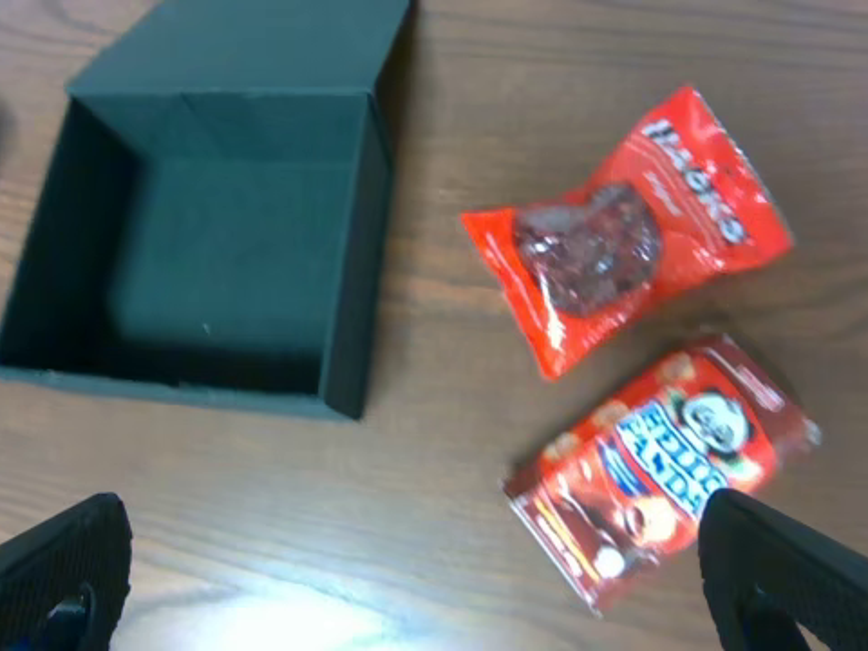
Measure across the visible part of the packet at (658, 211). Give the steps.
True span ≈ 15.9 cm
Endpoints: (507, 294), (747, 163)
Span in pixels = √((747 − 507)² + (294 − 163)²) = 273 px
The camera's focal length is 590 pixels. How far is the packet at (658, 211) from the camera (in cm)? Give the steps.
Distance = focal length × true span ÷ span in pixels = 590 × 15.9 ÷ 273 = 34.4 cm
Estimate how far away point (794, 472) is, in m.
0.318
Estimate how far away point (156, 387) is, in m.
0.320
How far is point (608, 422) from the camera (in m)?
0.307
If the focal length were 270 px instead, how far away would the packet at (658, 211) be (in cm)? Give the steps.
Distance = focal length × true span ÷ span in pixels = 270 × 15.9 ÷ 273 = 15.7 cm
